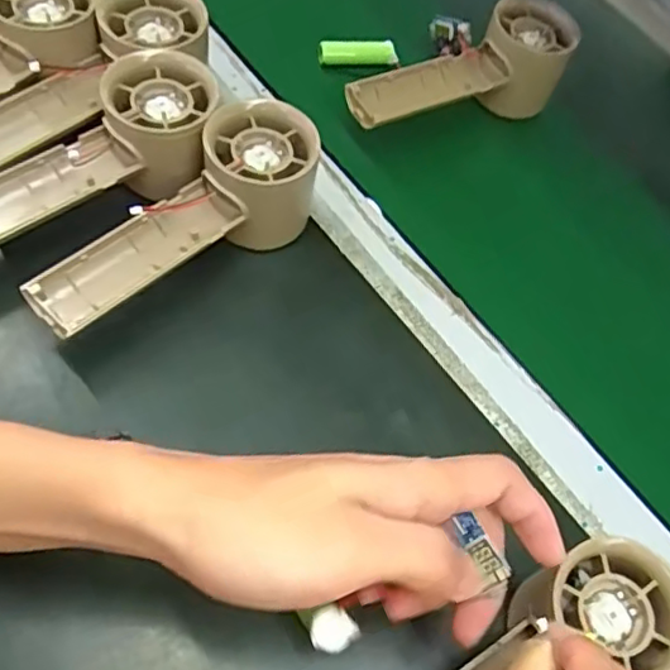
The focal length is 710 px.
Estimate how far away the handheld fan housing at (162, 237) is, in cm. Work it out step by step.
Endpoints: (63, 339), (307, 117)
Actual size: about 16.5 cm
Size in pixels = sqrt((307 - 63)^2 + (339 - 117)^2) = 330 px
Depth = focal length * actual size / size in pixels = 710 * 16.5 / 330 = 35.5 cm
